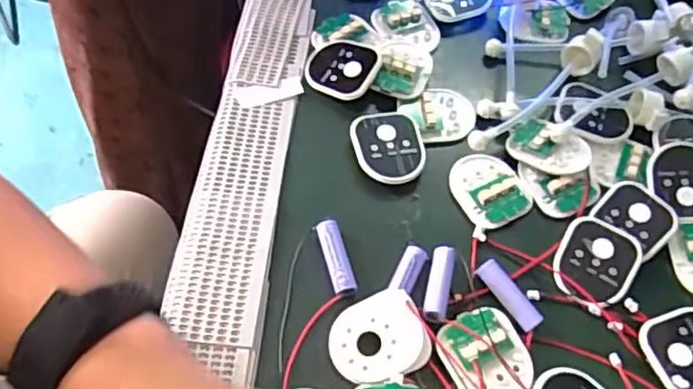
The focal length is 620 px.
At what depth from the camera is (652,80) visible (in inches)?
18.77

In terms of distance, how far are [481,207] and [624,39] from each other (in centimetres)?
20.5

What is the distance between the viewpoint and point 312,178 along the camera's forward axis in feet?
1.45

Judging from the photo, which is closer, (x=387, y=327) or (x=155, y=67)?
(x=387, y=327)

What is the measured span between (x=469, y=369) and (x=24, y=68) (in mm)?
1324

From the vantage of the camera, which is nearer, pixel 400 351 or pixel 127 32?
pixel 400 351

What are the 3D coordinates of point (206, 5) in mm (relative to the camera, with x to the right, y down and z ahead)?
(-129, -175, 584)

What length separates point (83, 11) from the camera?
633mm

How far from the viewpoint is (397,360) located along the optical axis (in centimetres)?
36.8

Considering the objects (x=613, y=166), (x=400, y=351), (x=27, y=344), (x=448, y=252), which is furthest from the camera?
(x=613, y=166)

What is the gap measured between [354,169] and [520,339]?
0.16 meters

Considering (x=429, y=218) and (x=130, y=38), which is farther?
(x=130, y=38)

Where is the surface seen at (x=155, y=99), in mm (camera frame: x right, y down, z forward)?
(-226, -113, 751)

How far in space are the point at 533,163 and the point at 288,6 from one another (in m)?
0.24

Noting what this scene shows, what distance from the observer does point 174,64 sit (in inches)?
25.33

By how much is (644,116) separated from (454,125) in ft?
0.47

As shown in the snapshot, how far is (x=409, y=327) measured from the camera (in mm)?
370

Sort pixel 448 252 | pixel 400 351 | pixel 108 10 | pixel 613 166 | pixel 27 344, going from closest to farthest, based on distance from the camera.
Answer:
1. pixel 27 344
2. pixel 400 351
3. pixel 448 252
4. pixel 613 166
5. pixel 108 10

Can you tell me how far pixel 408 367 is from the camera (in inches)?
14.43

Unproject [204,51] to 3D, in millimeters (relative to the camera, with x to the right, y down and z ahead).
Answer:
(-140, -141, 623)

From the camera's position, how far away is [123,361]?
256mm

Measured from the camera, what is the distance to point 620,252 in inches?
16.05

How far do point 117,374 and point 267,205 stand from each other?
0.19m
